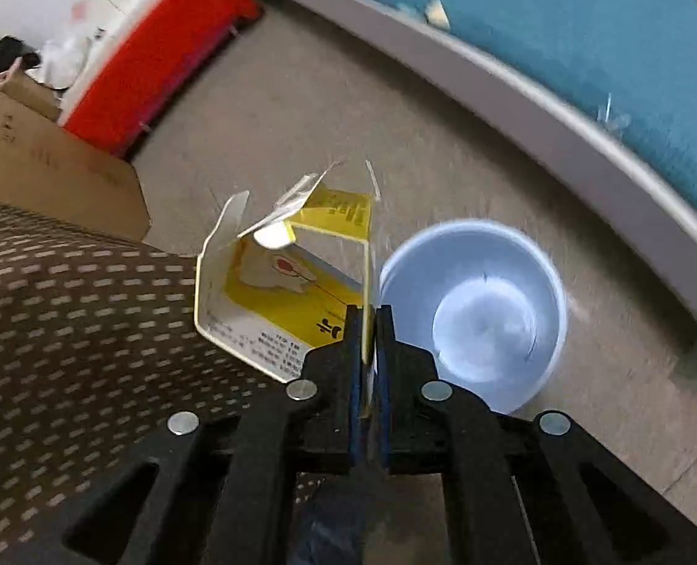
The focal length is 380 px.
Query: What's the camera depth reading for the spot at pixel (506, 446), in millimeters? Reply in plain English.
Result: 69 millimetres from the camera.
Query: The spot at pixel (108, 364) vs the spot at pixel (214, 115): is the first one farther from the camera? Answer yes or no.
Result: no
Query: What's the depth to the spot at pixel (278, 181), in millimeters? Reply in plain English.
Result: Roughly 942 millimetres.
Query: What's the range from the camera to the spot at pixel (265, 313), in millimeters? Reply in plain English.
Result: The camera is 150 millimetres from the spot at pixel (265, 313).
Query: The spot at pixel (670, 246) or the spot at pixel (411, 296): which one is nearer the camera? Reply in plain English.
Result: That's the spot at pixel (670, 246).
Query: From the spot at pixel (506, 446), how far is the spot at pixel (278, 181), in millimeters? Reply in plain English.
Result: Just about 945 millimetres.
